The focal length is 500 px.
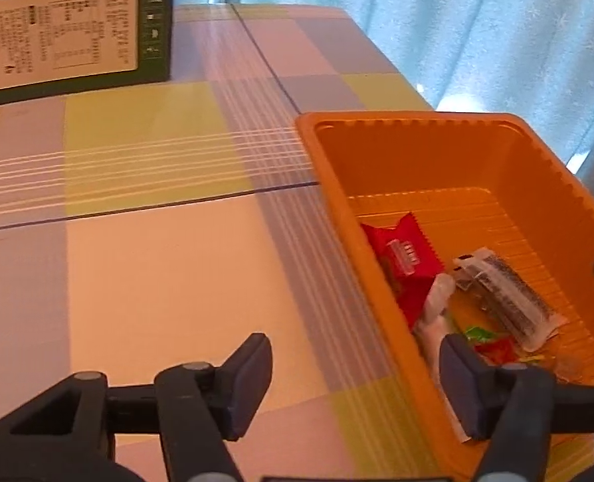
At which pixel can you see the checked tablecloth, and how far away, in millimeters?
[139,269], 321 millimeters

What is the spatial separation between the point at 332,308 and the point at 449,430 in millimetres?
134

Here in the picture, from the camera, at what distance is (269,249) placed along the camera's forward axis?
1.145 feet

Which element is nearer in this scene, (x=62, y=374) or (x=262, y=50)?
(x=62, y=374)

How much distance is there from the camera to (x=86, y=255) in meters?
0.32

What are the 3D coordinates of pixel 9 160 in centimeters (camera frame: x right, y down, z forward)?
(-24.7, -6.5, 36.9)

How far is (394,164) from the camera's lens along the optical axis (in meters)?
0.39

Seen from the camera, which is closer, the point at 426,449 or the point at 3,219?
the point at 426,449

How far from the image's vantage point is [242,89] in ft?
1.60

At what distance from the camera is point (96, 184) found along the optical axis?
36.7 cm

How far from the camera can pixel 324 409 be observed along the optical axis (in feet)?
0.89

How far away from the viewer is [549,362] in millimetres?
293

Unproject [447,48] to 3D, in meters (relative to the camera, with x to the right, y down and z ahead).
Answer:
(0.257, -0.337, 0.793)

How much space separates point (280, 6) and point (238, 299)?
52.4cm

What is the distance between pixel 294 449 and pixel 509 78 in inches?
32.48

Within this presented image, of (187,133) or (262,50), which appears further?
(262,50)

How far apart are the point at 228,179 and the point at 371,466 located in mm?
242

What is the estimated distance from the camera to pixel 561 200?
14.05 inches
